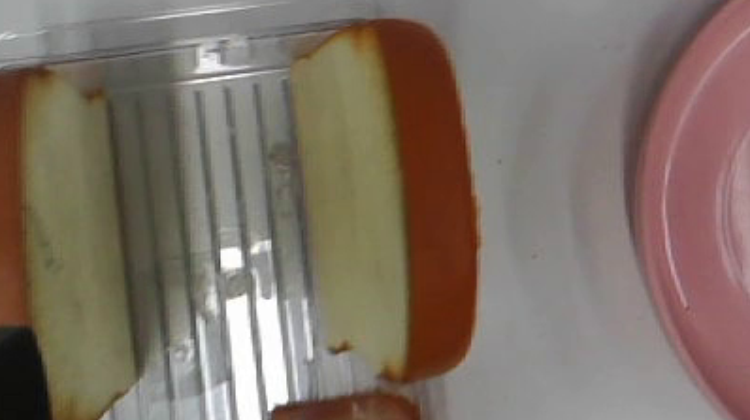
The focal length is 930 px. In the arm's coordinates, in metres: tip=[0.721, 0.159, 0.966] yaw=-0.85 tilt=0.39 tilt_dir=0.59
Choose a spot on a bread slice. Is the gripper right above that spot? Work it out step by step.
Bread slice: at (391, 204)
Where the gripper would land: (387, 279)
Offset right in the image ≈ 0.000 m
Offset up in the image ≈ 0.020 m
Image right, in the arm's axes = (cos(yaw), sin(yaw)) = (cos(-0.85), sin(-0.85)) = (0.660, -0.751)
Image up, in the arm's axes = (-sin(yaw), cos(yaw)) = (0.751, 0.660)
Move = offset right * image right + offset up * image up = 0.000 * (0.660, -0.751) + 0.020 * (0.751, 0.660) = (0.015, 0.013) m
Goal = tip + move = (0.721, 0.159) + (0.015, 0.013) = (0.736, 0.172) m
Length of the move = sqrt(0.015^2 + 0.013^2) = 0.01985 m
Lined up (within 0.02 m)? 0.01985 < 0.02, so yes
